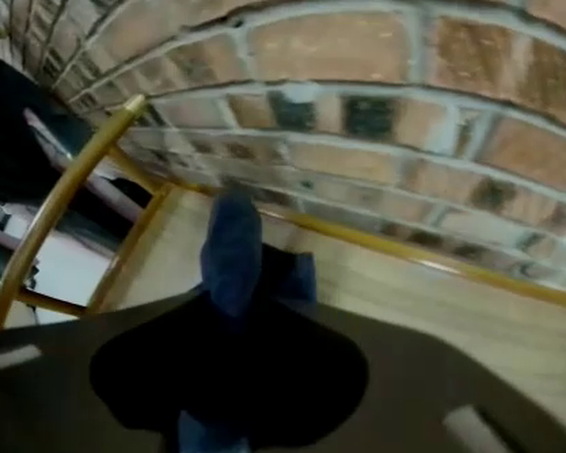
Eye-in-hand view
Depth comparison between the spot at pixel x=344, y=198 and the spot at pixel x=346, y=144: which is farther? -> The spot at pixel x=344, y=198, by depth.
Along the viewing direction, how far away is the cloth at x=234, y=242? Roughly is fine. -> It's 4 inches away.
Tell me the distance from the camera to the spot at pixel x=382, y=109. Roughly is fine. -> Its depth is about 6 inches.
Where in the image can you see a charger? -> I can't see the charger here.
